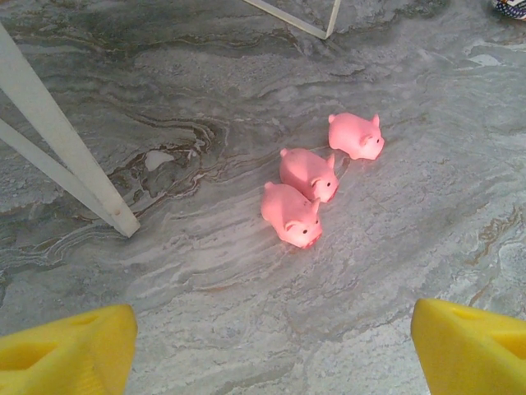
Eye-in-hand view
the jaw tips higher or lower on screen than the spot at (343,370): Higher.
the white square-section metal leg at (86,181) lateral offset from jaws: Left 9.1 cm.
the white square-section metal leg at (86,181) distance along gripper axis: 7.5 cm.
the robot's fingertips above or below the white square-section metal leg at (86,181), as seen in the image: Below.
